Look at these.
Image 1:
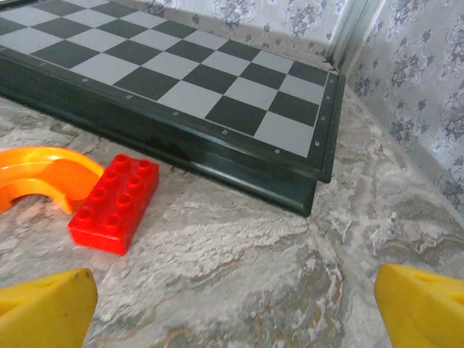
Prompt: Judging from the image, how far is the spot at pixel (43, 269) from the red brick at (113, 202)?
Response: 5.1 cm

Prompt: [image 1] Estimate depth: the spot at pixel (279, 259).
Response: 18.6 cm

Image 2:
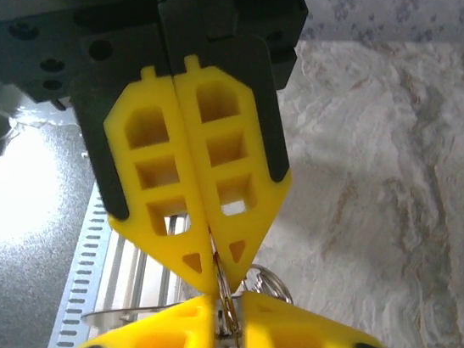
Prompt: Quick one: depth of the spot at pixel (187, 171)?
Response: 8.7 cm

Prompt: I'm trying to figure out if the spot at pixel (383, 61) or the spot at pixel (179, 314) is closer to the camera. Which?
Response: the spot at pixel (179, 314)

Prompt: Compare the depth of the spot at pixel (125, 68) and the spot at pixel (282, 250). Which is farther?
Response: the spot at pixel (282, 250)

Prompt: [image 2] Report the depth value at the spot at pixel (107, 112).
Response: 8.4 cm

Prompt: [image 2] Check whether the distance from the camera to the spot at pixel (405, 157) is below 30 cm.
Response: no

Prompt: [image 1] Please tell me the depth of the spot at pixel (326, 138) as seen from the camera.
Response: 22.1 cm

